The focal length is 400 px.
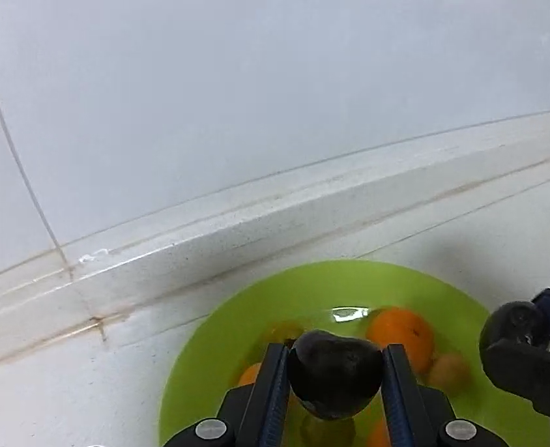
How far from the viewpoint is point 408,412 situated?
79 mm

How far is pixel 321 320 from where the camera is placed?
0.813 feet

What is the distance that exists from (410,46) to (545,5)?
0.551ft

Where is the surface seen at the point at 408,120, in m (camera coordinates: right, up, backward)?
(0.103, 0.083, -0.296)

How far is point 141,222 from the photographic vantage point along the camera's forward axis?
0.253 m

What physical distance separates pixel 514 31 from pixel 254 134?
24.5 centimetres

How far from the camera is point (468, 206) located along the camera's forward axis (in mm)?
338

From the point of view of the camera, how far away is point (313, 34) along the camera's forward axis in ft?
0.722

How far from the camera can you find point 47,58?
0.166m

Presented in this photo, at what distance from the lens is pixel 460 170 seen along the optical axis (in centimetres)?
33.8

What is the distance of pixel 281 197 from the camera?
285 millimetres

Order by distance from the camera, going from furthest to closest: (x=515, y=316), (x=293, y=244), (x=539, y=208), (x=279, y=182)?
(x=539, y=208), (x=293, y=244), (x=279, y=182), (x=515, y=316)

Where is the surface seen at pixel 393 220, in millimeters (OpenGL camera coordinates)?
(100, 3, -327)

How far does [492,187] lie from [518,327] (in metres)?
0.289

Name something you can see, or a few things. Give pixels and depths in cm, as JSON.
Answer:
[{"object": "white speckled counter", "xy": [34, 410], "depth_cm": 21.3}, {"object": "glossy black fruit", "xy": [335, 376], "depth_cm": 10.1}, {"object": "white tiled wall", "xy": [242, 71], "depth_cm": 21.9}]

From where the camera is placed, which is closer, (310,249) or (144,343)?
(144,343)

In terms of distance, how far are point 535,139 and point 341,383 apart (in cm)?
39.8

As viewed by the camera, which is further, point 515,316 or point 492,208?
point 492,208
